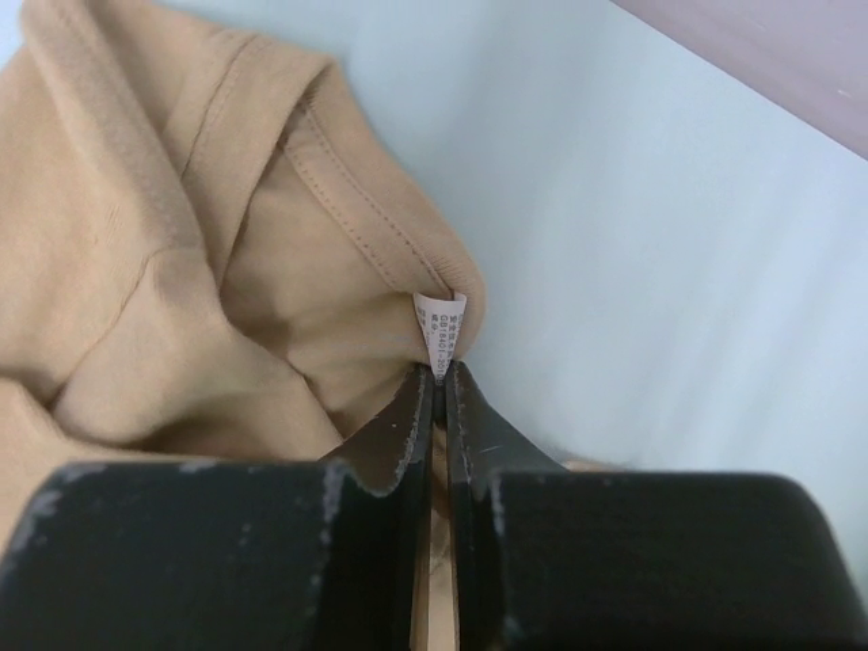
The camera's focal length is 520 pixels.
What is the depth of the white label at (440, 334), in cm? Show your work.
True span ≈ 2.2 cm
Edge pixels: (440, 300), (440, 381)
Span in the image = 381 − 300 = 81 px
Depth = focal length × true span / span in the image = 520 × 2.2 / 81 = 14.1 cm
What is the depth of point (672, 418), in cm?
16.7
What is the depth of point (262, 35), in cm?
13.7
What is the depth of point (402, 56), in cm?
14.4
